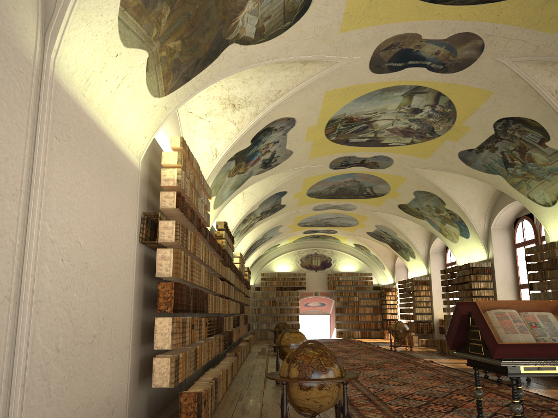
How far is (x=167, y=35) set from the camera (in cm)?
646

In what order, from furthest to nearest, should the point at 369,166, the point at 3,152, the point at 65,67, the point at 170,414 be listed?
the point at 369,166
the point at 170,414
the point at 65,67
the point at 3,152

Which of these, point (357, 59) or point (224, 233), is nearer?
point (357, 59)

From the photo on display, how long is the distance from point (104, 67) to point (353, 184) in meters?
16.9

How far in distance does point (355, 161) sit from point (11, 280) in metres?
15.6

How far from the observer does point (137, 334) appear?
25.4ft

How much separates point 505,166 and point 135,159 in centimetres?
1219

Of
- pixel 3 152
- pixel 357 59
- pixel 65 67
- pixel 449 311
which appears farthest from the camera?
pixel 449 311

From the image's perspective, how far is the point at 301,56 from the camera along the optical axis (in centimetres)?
979

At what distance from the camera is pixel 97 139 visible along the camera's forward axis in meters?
5.75

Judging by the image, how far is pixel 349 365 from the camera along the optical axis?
16.9 meters

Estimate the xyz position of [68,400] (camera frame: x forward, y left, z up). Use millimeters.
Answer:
(4929, 2143, -1861)

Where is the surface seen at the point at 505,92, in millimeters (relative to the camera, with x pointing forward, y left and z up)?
(11875, -5578, 3110)

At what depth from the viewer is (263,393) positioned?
11223 mm

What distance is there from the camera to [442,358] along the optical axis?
1939 cm

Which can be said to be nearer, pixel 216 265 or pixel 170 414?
pixel 170 414

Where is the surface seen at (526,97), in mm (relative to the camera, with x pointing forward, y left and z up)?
(11791, -6031, 2955)

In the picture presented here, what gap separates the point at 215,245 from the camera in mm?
13040

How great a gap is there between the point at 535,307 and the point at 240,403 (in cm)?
606

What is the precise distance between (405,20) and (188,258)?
20.5ft

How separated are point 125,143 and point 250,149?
6667 mm

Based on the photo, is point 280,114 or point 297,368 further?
point 280,114

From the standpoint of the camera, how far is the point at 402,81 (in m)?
12.1
